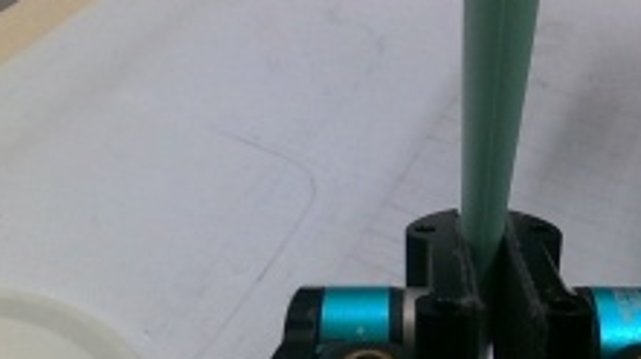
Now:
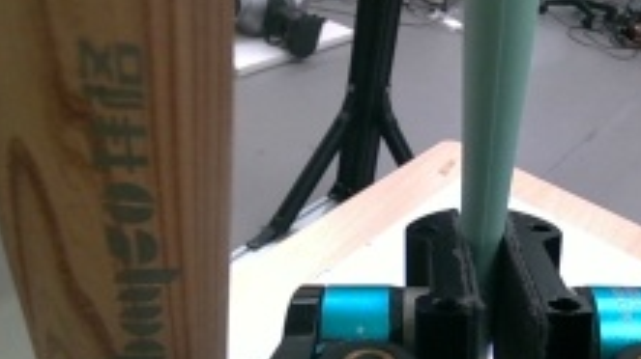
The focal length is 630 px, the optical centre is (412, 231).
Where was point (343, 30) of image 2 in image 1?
out of view
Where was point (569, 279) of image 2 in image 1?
out of view
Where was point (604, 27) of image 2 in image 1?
out of view
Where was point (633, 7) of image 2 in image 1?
out of view
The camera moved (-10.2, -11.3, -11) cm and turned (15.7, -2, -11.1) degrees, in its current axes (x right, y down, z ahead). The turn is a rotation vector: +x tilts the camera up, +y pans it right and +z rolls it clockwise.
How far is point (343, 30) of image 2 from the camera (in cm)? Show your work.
In image 1: out of view, so can't triangulate
Depth by eye ~ 268.6 cm
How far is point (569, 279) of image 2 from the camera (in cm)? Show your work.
In image 1: out of view, so can't triangulate
Depth by eye ~ 64.4 cm
